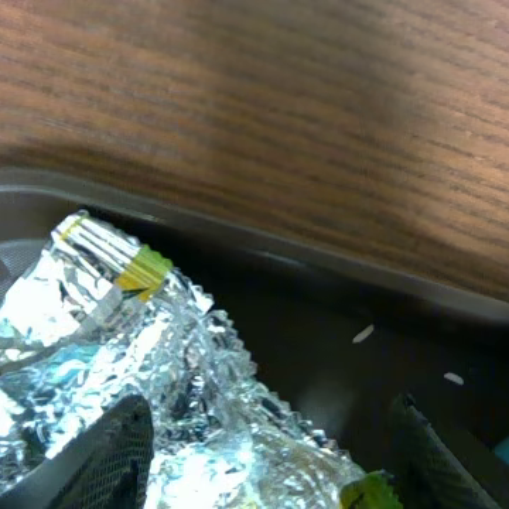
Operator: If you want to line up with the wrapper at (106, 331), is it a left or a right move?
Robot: left
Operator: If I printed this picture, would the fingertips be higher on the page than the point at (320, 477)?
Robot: yes
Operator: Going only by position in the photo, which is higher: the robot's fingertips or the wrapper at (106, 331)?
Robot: the wrapper at (106, 331)
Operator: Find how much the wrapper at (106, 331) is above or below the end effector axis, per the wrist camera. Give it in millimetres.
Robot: up 12
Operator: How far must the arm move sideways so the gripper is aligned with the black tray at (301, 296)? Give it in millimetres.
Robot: right 9
